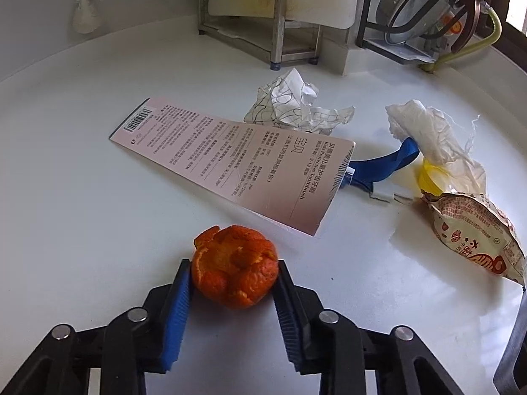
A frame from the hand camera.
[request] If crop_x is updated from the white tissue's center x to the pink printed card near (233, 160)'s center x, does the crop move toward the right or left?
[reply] Left
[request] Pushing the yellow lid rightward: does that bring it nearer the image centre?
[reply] No
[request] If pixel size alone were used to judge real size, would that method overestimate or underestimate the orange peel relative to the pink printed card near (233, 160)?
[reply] Overestimate
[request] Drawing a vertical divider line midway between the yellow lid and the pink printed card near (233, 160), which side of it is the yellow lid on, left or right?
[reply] Right
